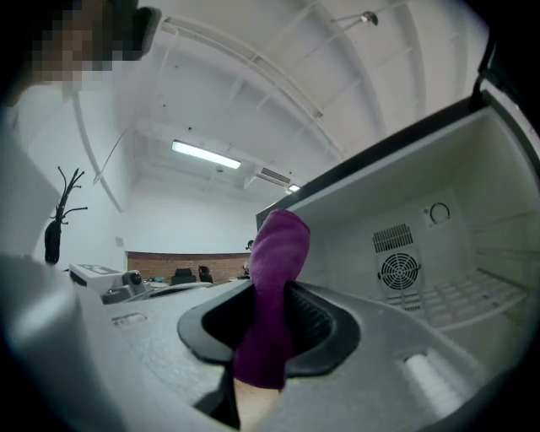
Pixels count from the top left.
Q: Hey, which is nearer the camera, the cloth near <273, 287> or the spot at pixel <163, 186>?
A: The cloth near <273, 287>.
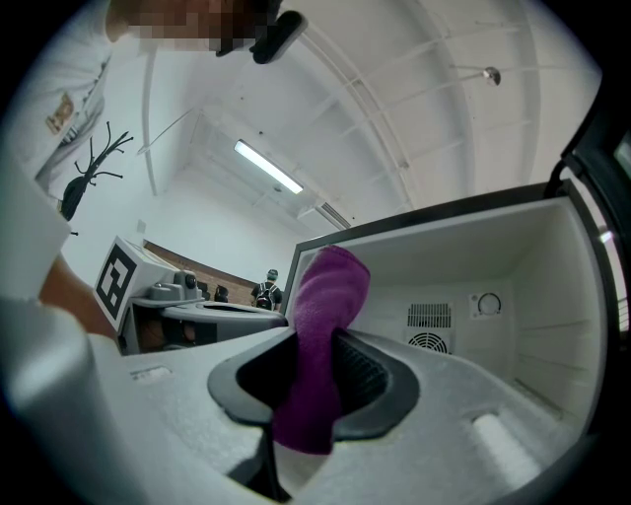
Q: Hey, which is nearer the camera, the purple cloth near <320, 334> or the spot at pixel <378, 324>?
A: The purple cloth near <320, 334>.
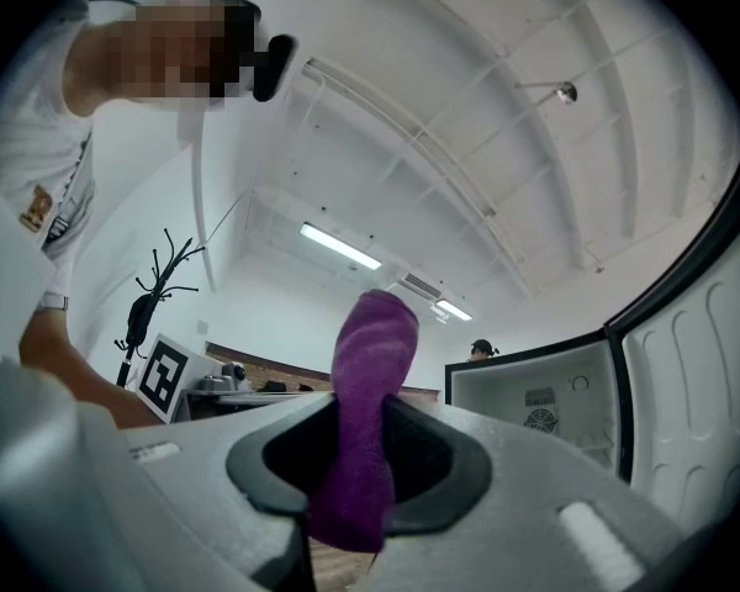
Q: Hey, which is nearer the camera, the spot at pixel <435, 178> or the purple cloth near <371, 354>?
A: The purple cloth near <371, 354>.
